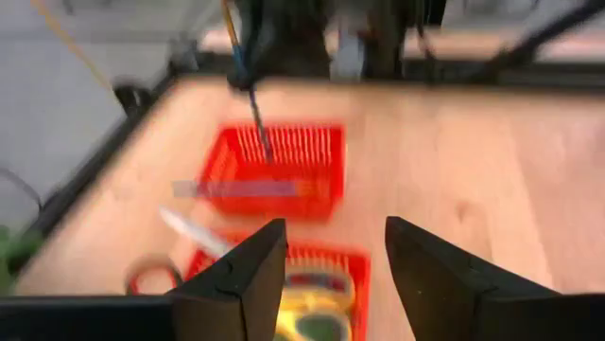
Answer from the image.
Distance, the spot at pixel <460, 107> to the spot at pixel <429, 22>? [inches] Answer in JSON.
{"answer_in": 13}
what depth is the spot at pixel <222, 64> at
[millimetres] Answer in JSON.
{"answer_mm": 555}
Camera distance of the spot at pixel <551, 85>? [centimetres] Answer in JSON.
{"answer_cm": 43}
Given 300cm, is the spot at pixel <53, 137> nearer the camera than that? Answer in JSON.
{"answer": true}
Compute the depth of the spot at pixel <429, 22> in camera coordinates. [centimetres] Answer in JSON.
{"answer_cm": 68}
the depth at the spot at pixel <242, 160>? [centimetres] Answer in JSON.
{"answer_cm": 40}
